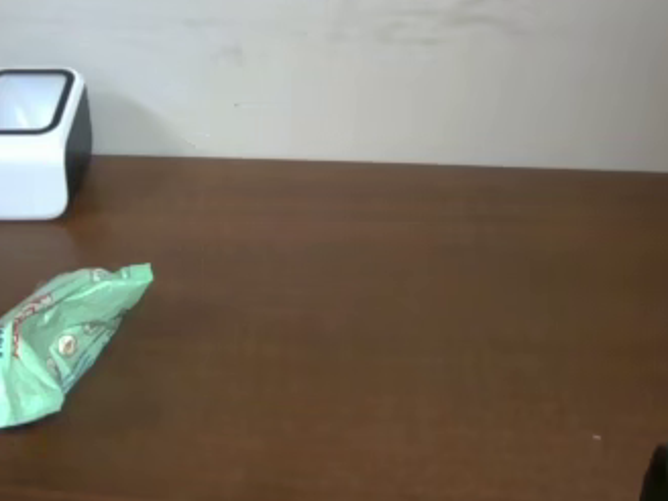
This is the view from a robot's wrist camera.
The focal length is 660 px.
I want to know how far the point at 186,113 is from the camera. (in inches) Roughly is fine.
approx. 24 inches
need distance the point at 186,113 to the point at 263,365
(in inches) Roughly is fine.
approx. 12 inches
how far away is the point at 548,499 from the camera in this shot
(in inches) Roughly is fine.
approx. 12 inches
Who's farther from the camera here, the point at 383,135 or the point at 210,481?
the point at 383,135
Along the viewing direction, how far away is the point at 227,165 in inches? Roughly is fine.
approx. 24 inches
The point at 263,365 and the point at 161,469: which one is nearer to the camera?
the point at 161,469
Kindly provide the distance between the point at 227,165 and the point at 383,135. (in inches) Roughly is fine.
approx. 6 inches
